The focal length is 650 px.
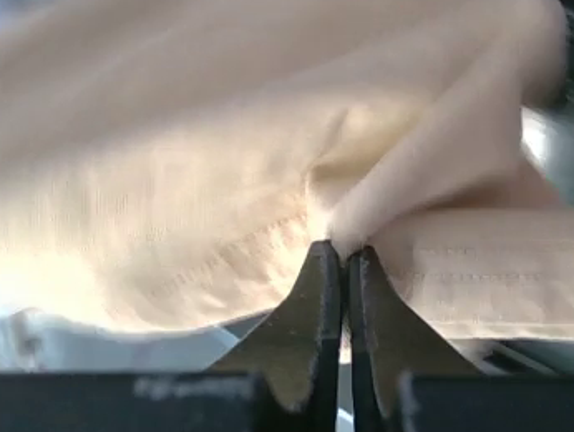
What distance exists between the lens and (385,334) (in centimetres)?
9.0

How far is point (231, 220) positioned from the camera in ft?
0.743

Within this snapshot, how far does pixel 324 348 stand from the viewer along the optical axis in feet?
0.286

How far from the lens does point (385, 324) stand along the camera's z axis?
9.4 centimetres

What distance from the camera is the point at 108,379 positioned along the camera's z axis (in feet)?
0.118

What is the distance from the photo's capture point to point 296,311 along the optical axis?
0.101 metres

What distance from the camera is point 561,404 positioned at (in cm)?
3.2

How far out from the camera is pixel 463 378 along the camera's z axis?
35 mm
